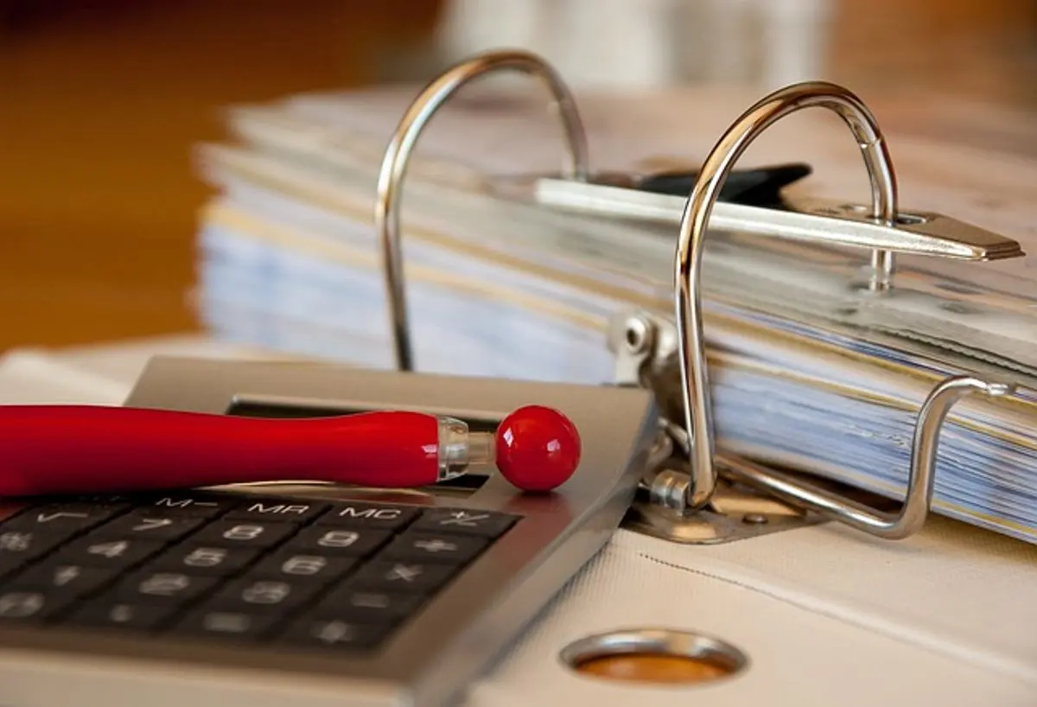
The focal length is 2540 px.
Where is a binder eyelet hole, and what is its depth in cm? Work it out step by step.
Position in the image: (653, 658)
Edges: (562, 653), (747, 659)
Span in the image = sqrt((747 - 562)^2 + (659 - 653)^2) = 185 px
Actual span ≈ 2.5 cm
Depth = focal length * actual span / span in the image = 2540 * 2.5 / 185 = 34.3 cm
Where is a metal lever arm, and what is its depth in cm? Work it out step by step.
Position in the image: (914, 476)
Edges: (730, 478), (1010, 391)
Span in the image = sqrt((1010 - 730)^2 + (478 - 391)^2) = 293 px
Actual span ≈ 4.3 cm
Depth = focal length * actual span / span in the image = 2540 * 4.3 / 293 = 37.3 cm
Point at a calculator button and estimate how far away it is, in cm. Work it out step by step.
Position in the image: (264, 596)
Edges: (209, 602), (320, 590)
Span in the image = sqrt((320 - 209)^2 + (602 - 590)^2) = 112 px
Actual span ≈ 1.4 cm
Depth = focal length * actual span / span in the image = 2540 * 1.4 / 112 = 31.8 cm
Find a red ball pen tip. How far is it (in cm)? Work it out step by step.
Position in the image: (537, 448)
Edges: (512, 412), (562, 483)
Span in the image = sqrt((562 - 512)^2 + (483 - 412)^2) = 87 px
Actual span ≈ 1.3 cm
Depth = focal length * actual span / span in the image = 2540 * 1.3 / 87 = 38.0 cm
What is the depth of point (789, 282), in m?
0.401
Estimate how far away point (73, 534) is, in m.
0.345
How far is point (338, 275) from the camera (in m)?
0.511
